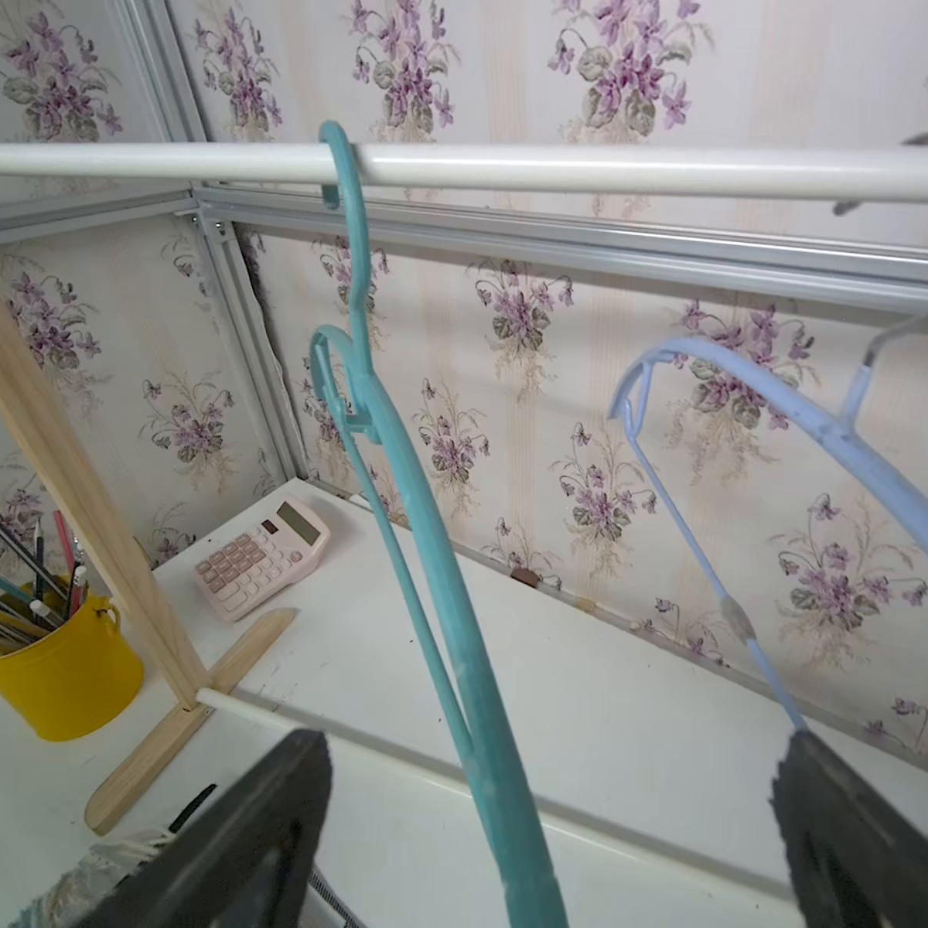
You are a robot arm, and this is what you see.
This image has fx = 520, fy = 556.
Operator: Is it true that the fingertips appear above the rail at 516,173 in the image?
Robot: no
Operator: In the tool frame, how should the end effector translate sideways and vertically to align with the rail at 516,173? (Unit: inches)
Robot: 0.4 left / 3.6 up
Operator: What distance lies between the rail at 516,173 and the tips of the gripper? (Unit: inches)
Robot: 6.2
